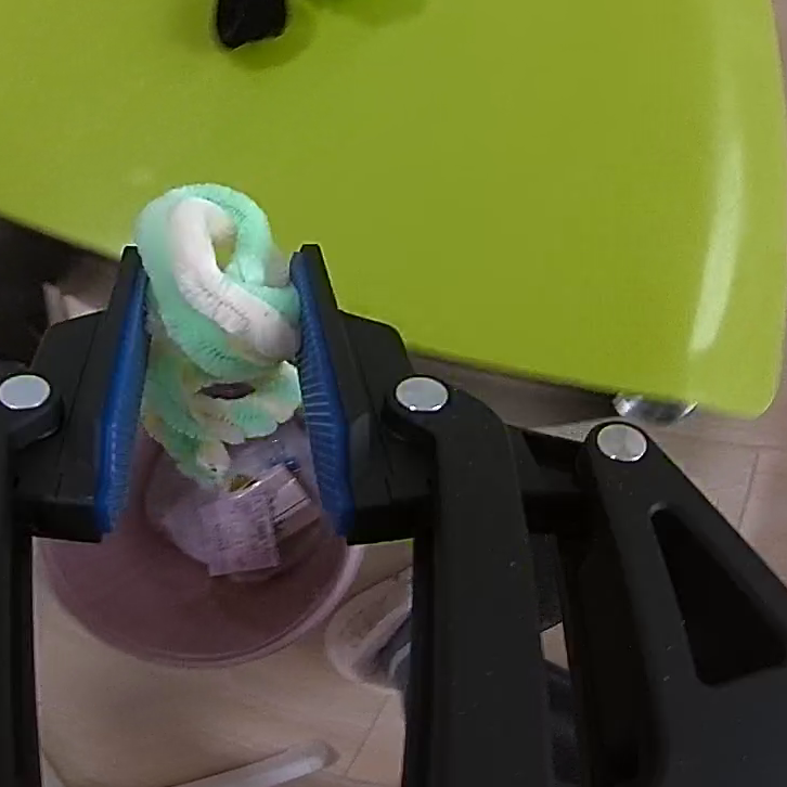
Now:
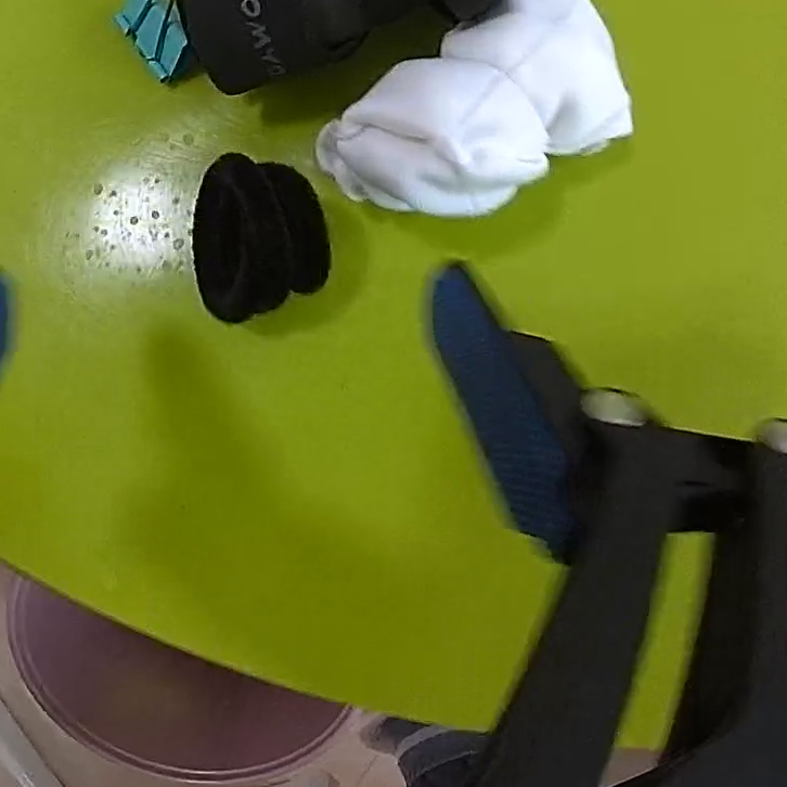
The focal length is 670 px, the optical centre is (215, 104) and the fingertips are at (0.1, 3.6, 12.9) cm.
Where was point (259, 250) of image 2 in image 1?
out of view
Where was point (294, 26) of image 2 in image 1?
out of view
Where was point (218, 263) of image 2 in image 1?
[227, 14]
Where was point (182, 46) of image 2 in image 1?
out of view
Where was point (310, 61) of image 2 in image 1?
out of view
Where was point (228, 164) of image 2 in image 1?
out of view
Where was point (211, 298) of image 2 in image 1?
[223, 35]
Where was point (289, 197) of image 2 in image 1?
out of view
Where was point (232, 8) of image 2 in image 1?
out of view
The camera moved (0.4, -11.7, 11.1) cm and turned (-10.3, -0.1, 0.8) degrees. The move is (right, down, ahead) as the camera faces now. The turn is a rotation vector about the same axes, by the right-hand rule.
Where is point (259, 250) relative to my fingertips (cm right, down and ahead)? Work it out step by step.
Match in image 1: out of view, so can't triangulate
Depth by eye ≈ 13.7 cm
Right of the camera = (x - centre x) · depth / focal length = (259 - 215) · 13.7 / 670 = 0.9 cm
Down from the camera = (y - centre y) · depth / focal length = (250 - 104) · 13.7 / 670 = 3.0 cm
From the fingertips = (right, down, depth) - fingertips = (0.9, 3.0, 13.7) - (0.1, 3.6, 12.9) = (0.8, -0.6, 0.8) cm
Is that point where the fingertips would close? maybe
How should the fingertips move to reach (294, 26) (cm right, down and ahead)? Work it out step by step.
Match in image 1: out of view, so can't triangulate
Depth by eye ≈ 14.1 cm
Right of the camera = (x - centre x) · depth / focal length = (294 - 215) · 14.1 / 670 = 1.7 cm
Down from the camera = (y - centre y) · depth / focal length = (26 - 104) · 14.1 / 670 = -1.6 cm
From the fingertips = (right, down, depth) - fingertips = (1.7, -1.6, 14.1) - (0.1, 3.6, 12.9) = (1.6, -5.2, 1.2) cm
Is that point where the fingertips would close? no
